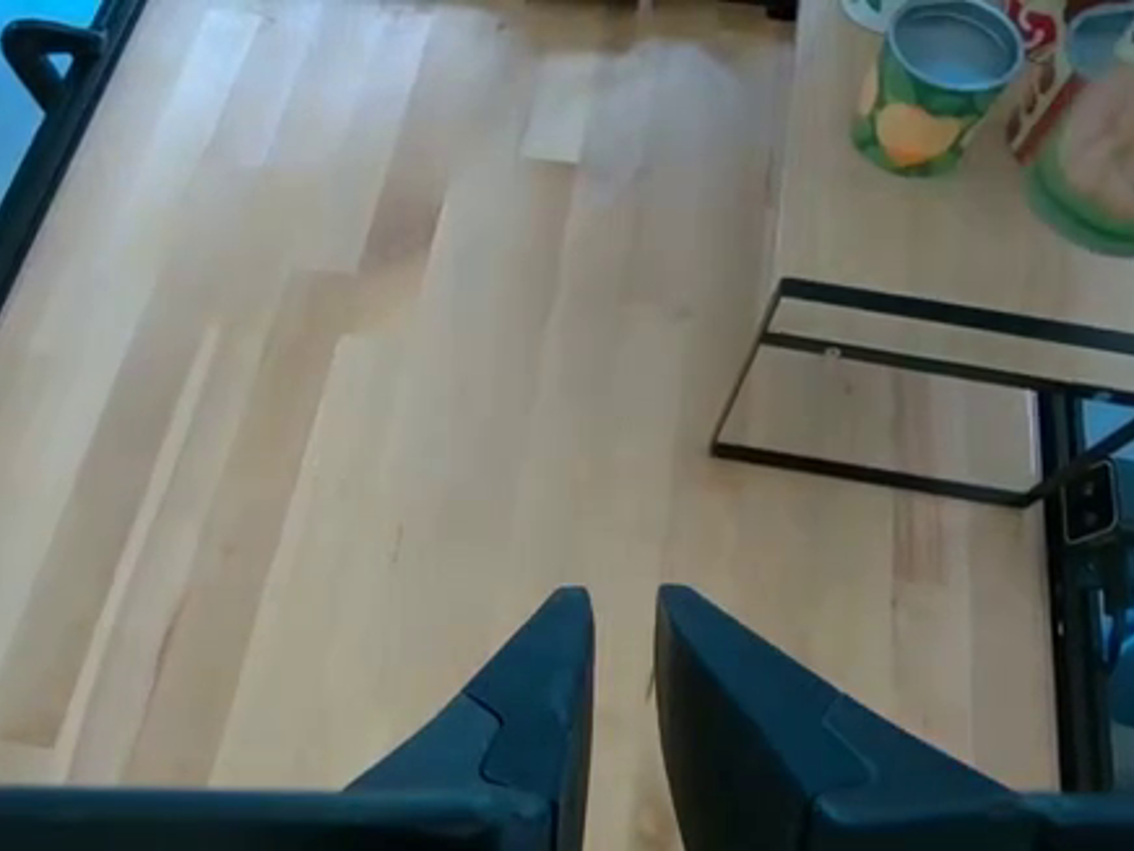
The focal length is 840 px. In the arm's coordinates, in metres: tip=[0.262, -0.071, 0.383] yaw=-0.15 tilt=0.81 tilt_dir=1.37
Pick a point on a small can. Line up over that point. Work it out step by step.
Small can: at (1070, 61)
Spot straight below the gripper: (517, 829)
Gap right in the picture ≈ 0.253 m
Gap up in the picture ≈ 0.325 m
Picture right, in the arm's axes = (cos(yaw), sin(yaw)) = (cos(-0.15), sin(-0.15)) = (0.989, -0.149)
Picture up, in the arm's axes = (-sin(yaw), cos(yaw)) = (0.149, 0.989)
Move = gap right × picture right + gap up × picture up = 0.253 × (0.989, -0.149) + 0.325 × (0.149, 0.989) = (0.299, 0.284) m
Target = tip + move = (0.262, -0.071) + (0.299, 0.284) = (0.561, 0.213) m
Distance to move = √(0.299² + 0.284²) = 0.412 m
Lined up before moving (within 0.02 m)? 0.412 ≥ 0.02, so no
